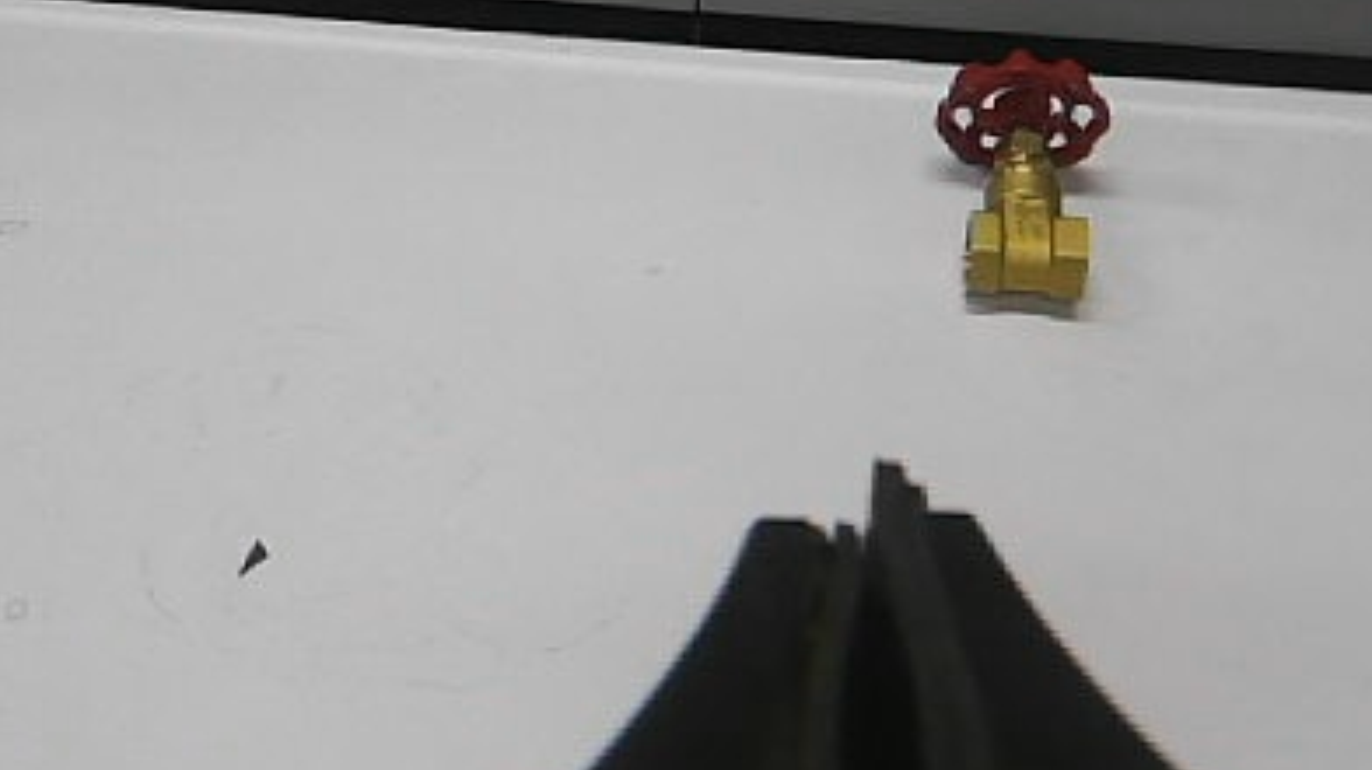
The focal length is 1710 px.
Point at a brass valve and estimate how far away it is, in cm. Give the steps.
Location: (1020, 117)
Opposite edges: (1007, 291), (1027, 54)
Apparent size = sqrt((1027 - 1007)**2 + (291 - 54)**2) = 238 px
True size ~ 7.3 cm
Distance = focal length * true size / apparent size = 1710 * 7.3 / 238 = 52.4 cm
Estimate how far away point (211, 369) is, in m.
0.456
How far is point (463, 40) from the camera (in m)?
0.579
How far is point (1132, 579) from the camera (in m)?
0.421
